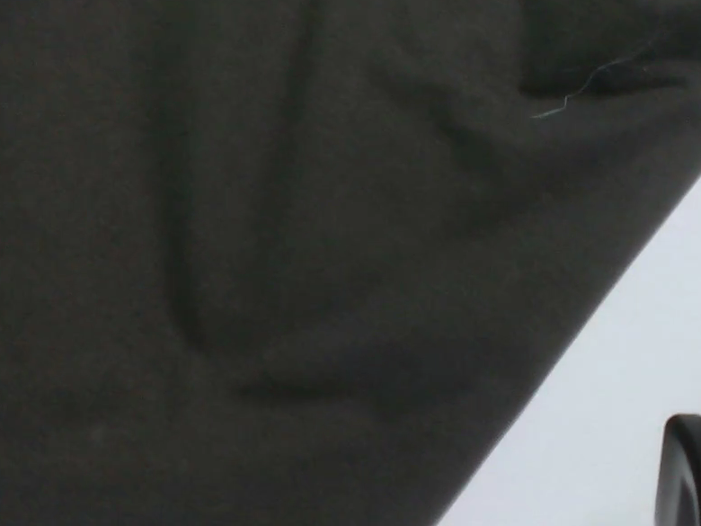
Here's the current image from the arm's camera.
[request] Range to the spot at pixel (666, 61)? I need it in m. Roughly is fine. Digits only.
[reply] 0.25
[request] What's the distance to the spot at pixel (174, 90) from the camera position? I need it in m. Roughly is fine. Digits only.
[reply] 0.24
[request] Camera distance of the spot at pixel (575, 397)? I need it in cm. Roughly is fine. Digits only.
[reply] 23
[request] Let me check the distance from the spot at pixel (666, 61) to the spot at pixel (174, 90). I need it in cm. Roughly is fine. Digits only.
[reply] 15
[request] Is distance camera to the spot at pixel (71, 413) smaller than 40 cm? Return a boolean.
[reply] True
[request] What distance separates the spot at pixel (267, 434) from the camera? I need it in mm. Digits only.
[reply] 223
